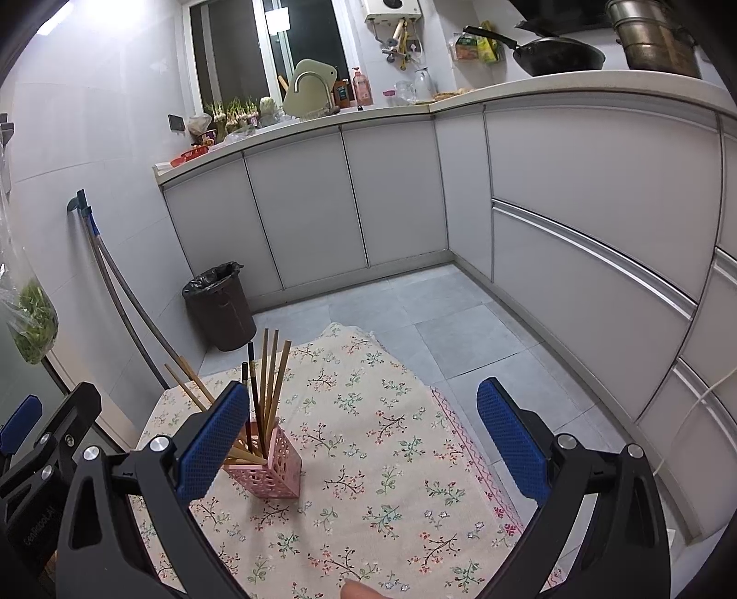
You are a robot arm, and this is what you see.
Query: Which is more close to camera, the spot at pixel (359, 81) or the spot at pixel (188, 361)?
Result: The spot at pixel (188, 361)
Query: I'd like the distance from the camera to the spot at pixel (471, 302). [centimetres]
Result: 107.6 centimetres
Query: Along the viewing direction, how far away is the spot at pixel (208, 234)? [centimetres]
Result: 107.4 centimetres
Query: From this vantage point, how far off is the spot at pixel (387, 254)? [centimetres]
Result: 129.2 centimetres
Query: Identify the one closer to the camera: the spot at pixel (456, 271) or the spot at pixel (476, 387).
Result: The spot at pixel (476, 387)
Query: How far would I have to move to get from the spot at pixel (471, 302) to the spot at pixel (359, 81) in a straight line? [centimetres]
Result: 141.0 centimetres
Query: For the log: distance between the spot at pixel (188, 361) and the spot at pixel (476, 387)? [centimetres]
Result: 102.7 centimetres
